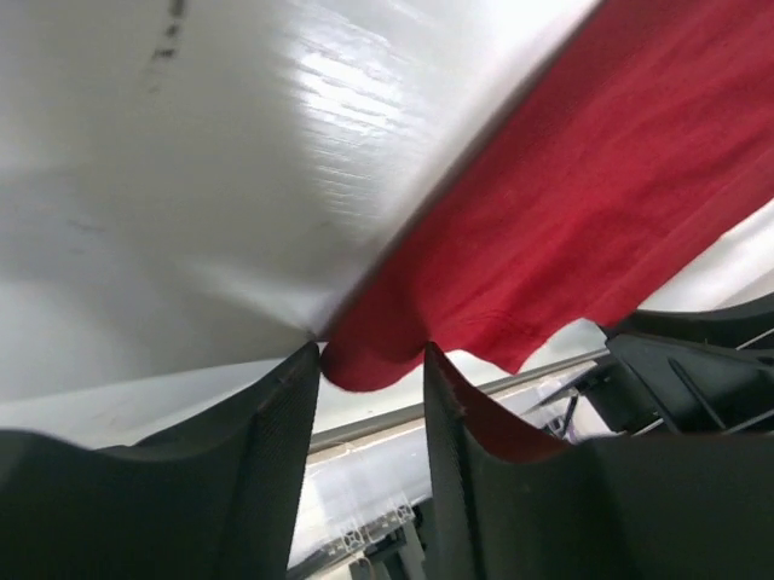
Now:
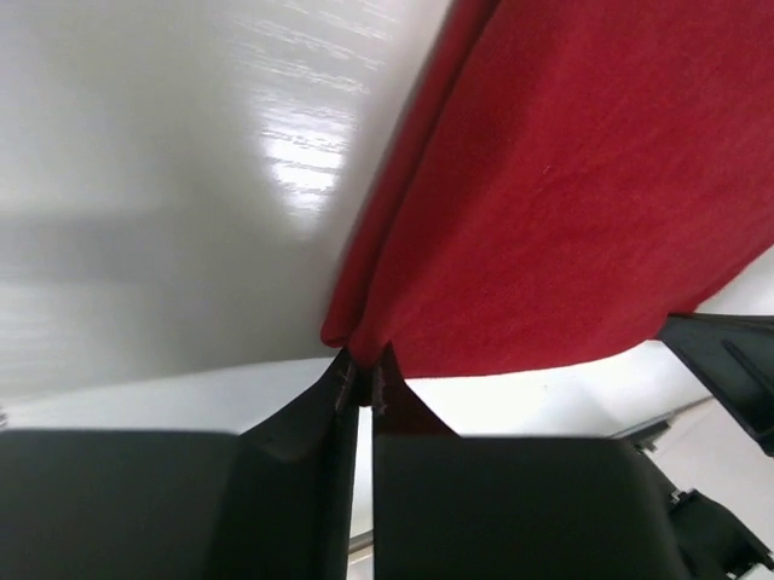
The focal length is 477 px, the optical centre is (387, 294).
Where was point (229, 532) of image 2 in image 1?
on the gripper
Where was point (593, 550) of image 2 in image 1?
on the gripper
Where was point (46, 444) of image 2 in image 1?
on the gripper
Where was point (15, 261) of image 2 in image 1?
out of view
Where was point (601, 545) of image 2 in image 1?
on the gripper
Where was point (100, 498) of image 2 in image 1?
on the gripper
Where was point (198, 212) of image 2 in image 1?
out of view
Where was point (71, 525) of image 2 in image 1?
on the gripper
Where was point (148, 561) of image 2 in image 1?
on the gripper
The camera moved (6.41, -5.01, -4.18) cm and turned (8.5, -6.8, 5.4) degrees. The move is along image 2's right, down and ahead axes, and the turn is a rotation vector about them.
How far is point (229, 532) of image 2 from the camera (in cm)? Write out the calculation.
Match in image 1: it moves with the camera, so can't triangulate
Estimated depth ≈ 3.4 cm
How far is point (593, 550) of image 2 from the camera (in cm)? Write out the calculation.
Match in image 1: it moves with the camera, so can't triangulate
Estimated depth ≈ 2.9 cm
